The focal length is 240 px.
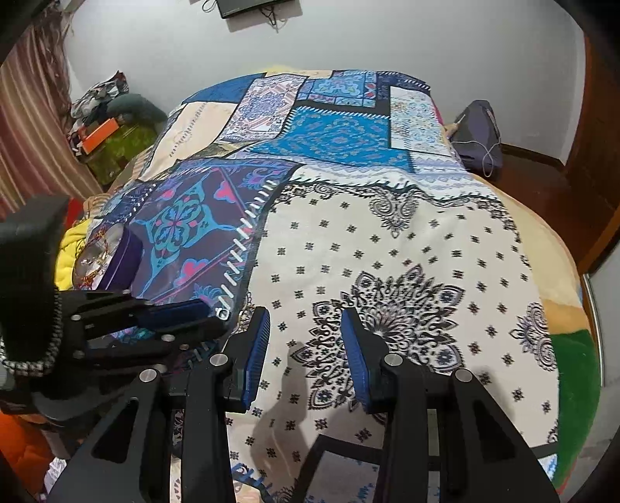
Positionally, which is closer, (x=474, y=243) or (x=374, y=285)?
(x=474, y=243)

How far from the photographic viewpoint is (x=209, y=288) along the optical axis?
19.4 cm

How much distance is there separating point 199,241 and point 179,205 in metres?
0.07

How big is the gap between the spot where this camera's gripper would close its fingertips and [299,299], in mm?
49

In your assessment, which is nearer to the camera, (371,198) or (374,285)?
(374,285)

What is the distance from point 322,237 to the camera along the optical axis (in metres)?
0.19

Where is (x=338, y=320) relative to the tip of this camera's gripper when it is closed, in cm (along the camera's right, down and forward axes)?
(2.3, 0.7, 2.5)

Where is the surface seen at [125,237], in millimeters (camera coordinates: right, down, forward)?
(-190, -20, 205)

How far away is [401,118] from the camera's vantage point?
0.44m

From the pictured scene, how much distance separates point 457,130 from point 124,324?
1.46m

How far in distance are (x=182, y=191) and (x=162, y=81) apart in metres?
1.61

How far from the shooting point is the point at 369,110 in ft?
1.52

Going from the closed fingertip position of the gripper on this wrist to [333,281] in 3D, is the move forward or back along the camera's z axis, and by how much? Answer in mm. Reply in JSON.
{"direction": "forward", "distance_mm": 48}

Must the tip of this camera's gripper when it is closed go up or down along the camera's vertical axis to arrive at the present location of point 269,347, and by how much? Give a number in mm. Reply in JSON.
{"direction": "down", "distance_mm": 30}

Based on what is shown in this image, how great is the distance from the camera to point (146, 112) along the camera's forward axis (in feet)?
3.83

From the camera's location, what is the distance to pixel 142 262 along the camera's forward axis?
8.71 inches

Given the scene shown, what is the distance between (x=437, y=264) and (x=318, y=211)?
0.11m

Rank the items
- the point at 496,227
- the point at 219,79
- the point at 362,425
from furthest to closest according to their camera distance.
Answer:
the point at 219,79
the point at 496,227
the point at 362,425

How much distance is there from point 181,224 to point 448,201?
26.1cm

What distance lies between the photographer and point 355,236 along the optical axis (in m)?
0.19

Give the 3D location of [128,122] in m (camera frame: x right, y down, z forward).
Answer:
(-1.182, -0.911, 1.106)

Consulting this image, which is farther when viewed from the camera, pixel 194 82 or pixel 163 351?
pixel 194 82

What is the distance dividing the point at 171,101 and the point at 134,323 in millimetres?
1765

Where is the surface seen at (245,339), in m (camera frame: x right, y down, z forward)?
(-0.023, 0.034, 0.092)

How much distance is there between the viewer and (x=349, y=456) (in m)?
0.08

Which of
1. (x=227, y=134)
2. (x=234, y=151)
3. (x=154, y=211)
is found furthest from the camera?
(x=227, y=134)

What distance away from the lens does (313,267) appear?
18.4 centimetres
